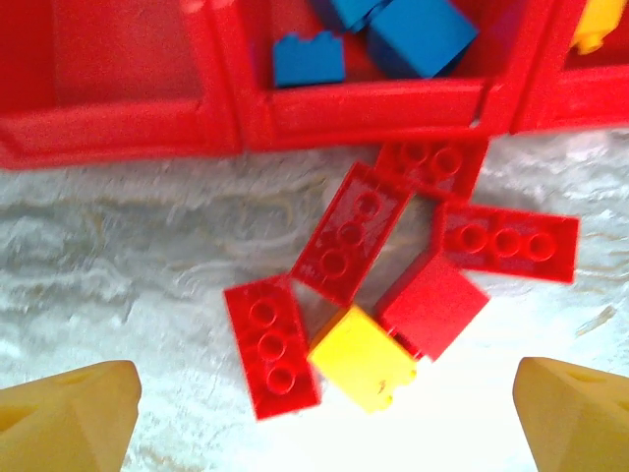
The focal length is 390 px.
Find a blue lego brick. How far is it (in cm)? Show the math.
Position in the image: (302, 63)
Endpoints: (273, 61), (343, 57)
Apparent size = √((343 - 273)² + (61 - 57)²) = 70 px
True size ≈ 3.2 cm
Depth = focal length × true size / apparent size = 390 × 3.2 / 70 = 17.8 cm
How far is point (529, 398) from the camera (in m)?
0.087
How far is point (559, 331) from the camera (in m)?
0.199
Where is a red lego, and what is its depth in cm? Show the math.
Position in the image: (262, 307)
Endpoints: (256, 281), (290, 411)
Apparent size = √((290 - 256)² + (411 - 281)²) = 134 px
True size ≈ 6.3 cm
Depth = focal length × true size / apparent size = 390 × 6.3 / 134 = 18.3 cm
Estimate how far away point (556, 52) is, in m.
0.145
